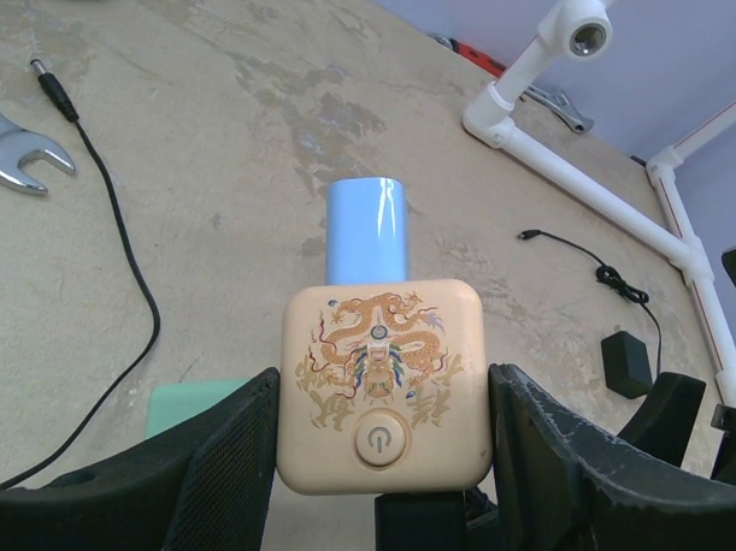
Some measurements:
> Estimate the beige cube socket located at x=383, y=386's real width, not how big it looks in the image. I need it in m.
approximately 0.053 m
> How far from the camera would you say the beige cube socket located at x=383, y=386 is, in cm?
approximately 13.4 cm
